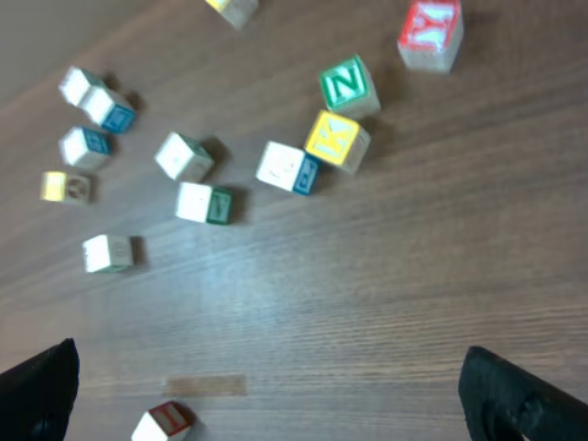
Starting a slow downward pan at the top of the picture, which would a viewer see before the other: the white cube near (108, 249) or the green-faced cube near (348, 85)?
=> The green-faced cube
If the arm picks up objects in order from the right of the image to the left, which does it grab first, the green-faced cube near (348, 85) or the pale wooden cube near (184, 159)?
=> The green-faced cube
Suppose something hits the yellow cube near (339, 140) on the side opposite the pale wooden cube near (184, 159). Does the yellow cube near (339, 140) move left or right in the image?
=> Left
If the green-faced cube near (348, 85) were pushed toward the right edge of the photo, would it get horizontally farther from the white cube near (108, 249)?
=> Yes
